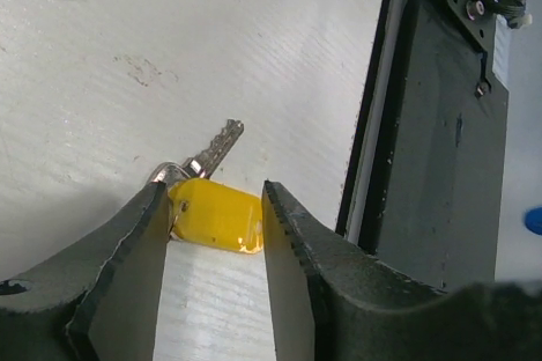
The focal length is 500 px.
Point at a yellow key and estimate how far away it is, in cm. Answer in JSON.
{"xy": [217, 214], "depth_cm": 17.6}
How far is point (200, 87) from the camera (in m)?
0.187
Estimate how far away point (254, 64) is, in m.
0.207
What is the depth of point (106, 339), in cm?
6.7
